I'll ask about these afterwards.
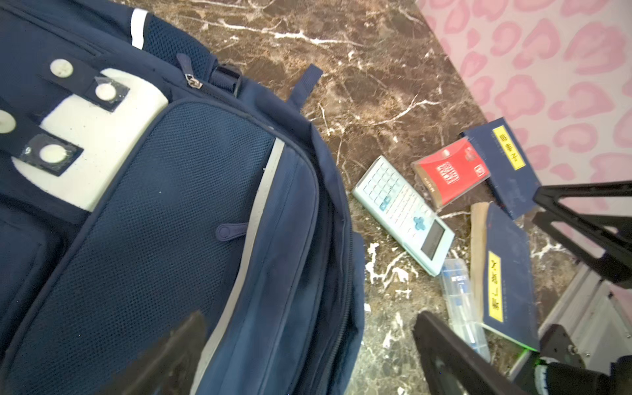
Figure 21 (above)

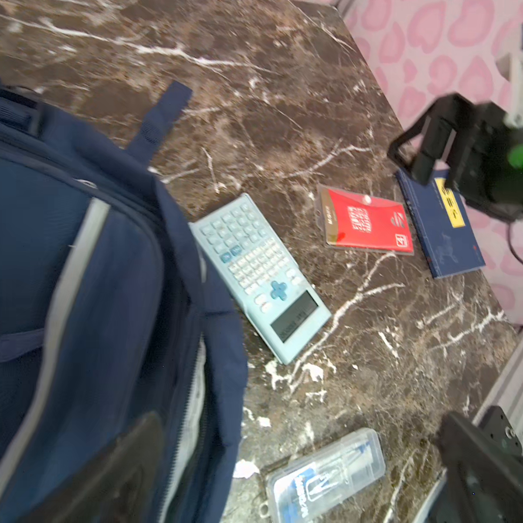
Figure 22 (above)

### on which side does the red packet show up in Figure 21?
right

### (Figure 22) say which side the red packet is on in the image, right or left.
right

